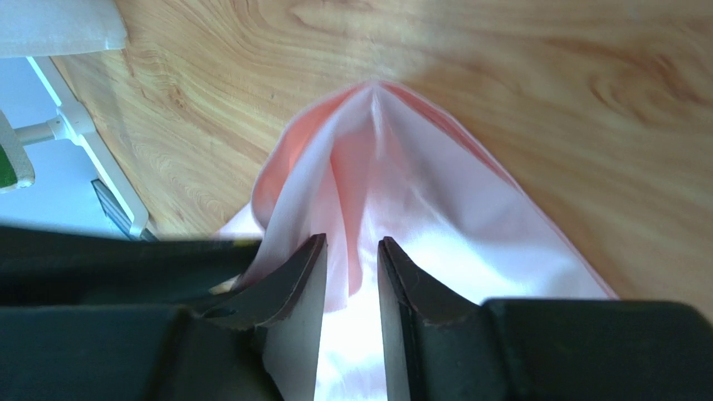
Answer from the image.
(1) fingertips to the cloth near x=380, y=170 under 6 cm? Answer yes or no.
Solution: Yes
